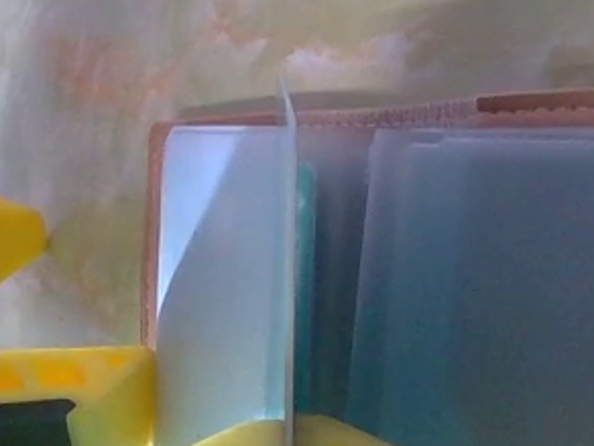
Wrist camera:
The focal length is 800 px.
Going straight from the spot at x=584, y=35 to the credit card seen at x=289, y=249 covers 0.058 meters.
Measured in 3D, the distance from the spot at x=106, y=300 to the spot at x=314, y=339 is 0.098 meters.
Measured in 3D, the distance from the spot at x=422, y=157 to the spot at x=560, y=418 is 0.042 meters.
The spot at x=106, y=300 has a depth from the camera of 0.220 meters.
The spot at x=513, y=432 and the spot at x=574, y=135 are 0.040 meters apart.
